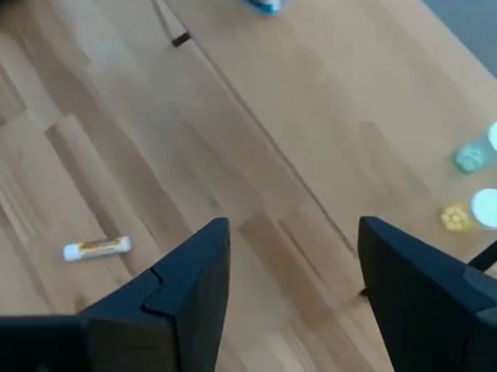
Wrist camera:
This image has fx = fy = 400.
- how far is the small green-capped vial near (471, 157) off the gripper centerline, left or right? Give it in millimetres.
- 156 millimeters right
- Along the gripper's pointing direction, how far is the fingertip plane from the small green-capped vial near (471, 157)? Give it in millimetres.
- around 202 millimeters
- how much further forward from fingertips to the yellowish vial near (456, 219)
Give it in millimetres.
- around 189 millimeters
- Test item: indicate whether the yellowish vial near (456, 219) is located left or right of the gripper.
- right
